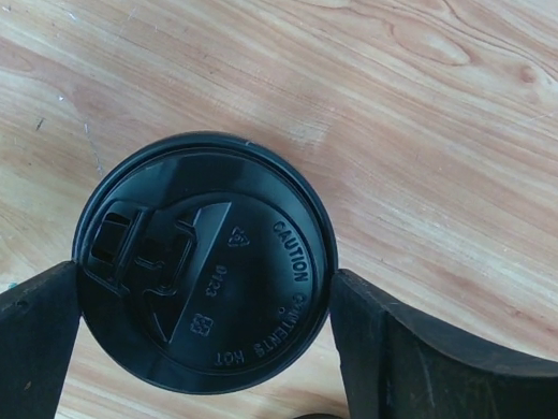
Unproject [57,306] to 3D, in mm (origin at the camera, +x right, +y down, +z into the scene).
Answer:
(-62, 27, 121)

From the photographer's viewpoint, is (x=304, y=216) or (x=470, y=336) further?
(x=304, y=216)

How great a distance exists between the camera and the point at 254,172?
139 millimetres

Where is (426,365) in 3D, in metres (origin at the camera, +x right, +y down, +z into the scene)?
(0.025, 0.026, 0.080)

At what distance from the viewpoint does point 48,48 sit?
219mm

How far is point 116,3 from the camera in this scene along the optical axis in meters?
0.221

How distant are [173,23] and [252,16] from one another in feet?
0.131

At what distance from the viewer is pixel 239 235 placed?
0.140 m

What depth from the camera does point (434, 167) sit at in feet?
0.833

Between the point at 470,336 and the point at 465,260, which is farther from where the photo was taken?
the point at 465,260

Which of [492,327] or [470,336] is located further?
[492,327]

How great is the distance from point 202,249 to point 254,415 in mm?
159

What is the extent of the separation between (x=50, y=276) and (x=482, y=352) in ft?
0.346

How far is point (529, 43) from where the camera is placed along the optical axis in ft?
0.829

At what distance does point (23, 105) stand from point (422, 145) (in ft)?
0.679

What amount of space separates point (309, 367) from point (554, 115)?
186 mm

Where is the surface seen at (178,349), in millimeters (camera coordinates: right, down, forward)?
(-31, 43, 139)

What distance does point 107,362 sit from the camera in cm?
24.3

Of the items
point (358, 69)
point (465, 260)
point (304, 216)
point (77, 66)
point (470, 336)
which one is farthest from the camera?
point (465, 260)

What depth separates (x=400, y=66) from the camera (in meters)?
0.245

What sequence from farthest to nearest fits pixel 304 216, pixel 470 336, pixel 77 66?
1. pixel 77 66
2. pixel 304 216
3. pixel 470 336

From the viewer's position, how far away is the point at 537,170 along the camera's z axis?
0.859 ft

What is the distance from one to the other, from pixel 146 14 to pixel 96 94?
0.154 feet
